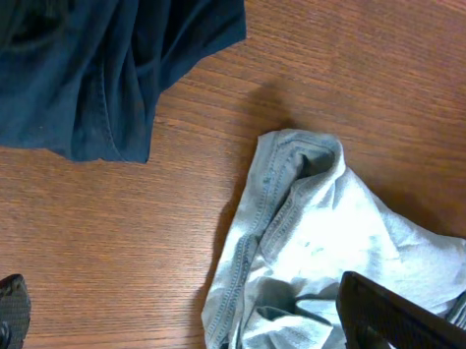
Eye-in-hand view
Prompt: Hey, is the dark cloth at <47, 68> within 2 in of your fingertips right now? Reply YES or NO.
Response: NO

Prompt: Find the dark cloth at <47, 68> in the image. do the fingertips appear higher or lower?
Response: lower

